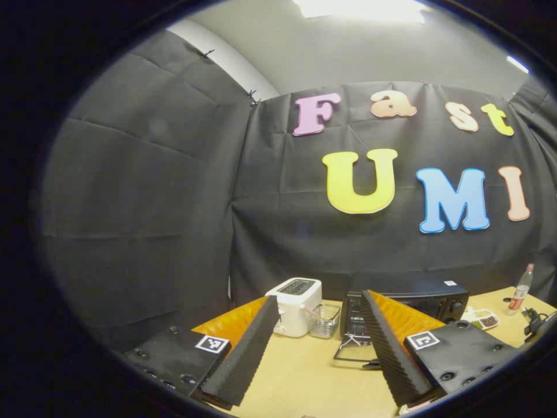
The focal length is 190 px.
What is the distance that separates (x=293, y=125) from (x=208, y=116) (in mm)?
542

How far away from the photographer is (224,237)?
89.7cm

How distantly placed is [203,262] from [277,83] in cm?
275.9

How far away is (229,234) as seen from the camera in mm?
928

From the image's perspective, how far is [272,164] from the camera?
3.310 feet

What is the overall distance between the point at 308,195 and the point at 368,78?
2.164 meters

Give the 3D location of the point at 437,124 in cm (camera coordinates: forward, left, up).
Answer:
(60.8, -79.8, 52.7)

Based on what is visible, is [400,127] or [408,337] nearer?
[408,337]

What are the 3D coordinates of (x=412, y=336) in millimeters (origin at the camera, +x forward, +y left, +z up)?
(52, -61, -73)

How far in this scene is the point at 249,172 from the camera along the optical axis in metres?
1.026

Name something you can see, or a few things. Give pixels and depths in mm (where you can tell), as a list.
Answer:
- small clear container (325, 322)
- bottle (521, 290)
- white toaster (295, 305): 447 mm
- black electric oven (415, 299): 307 mm

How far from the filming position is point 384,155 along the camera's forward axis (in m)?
0.718

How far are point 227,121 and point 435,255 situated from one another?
143.5 centimetres

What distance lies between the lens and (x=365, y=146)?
0.794 m

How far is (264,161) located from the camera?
1028mm

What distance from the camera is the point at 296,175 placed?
0.924 m

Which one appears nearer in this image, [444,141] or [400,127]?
[444,141]

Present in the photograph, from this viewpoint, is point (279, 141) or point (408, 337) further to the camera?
point (279, 141)
